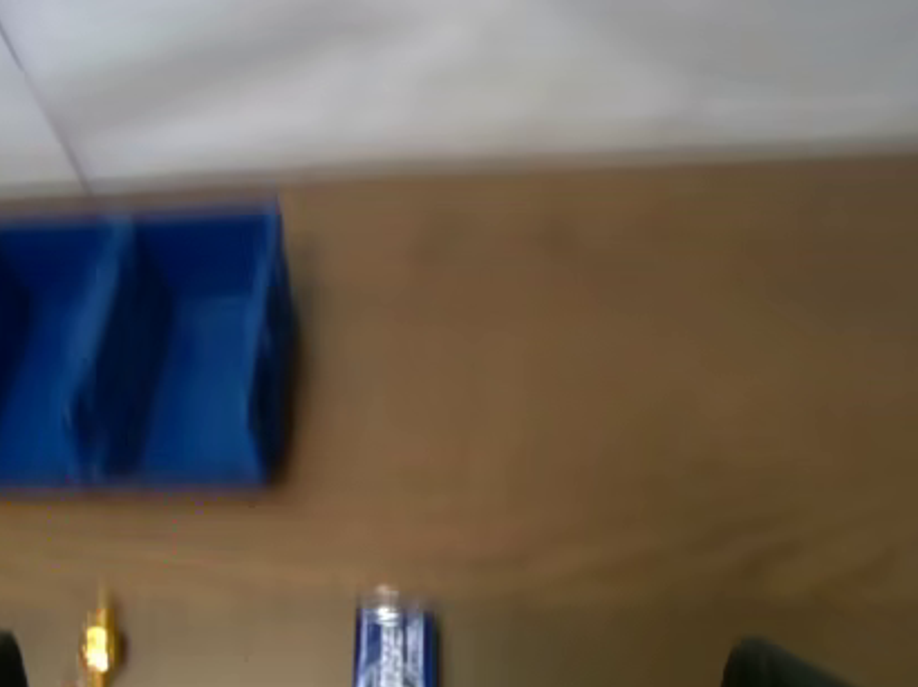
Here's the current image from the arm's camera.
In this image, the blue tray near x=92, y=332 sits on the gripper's left.
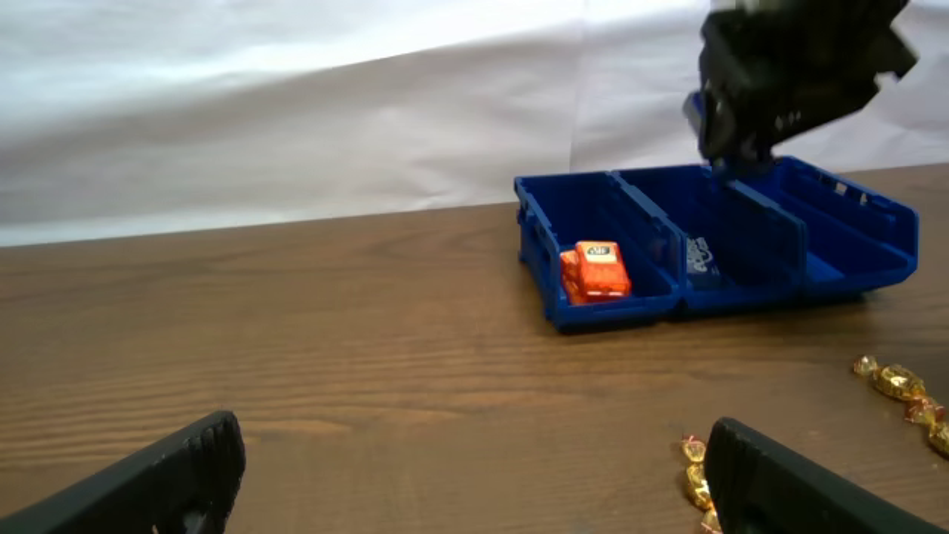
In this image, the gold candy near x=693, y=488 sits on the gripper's right.
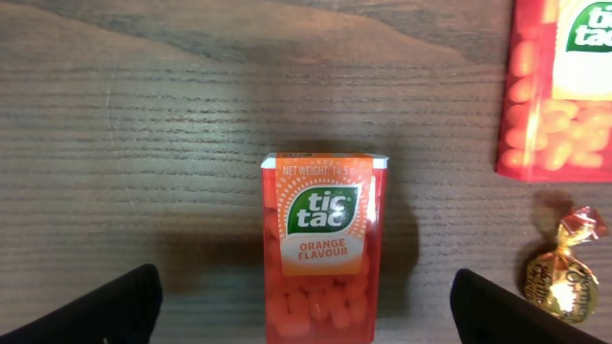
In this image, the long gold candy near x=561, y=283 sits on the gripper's right.
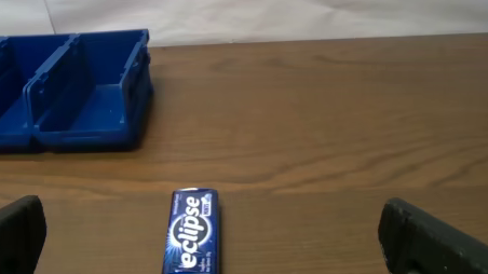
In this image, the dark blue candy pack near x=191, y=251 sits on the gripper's left.
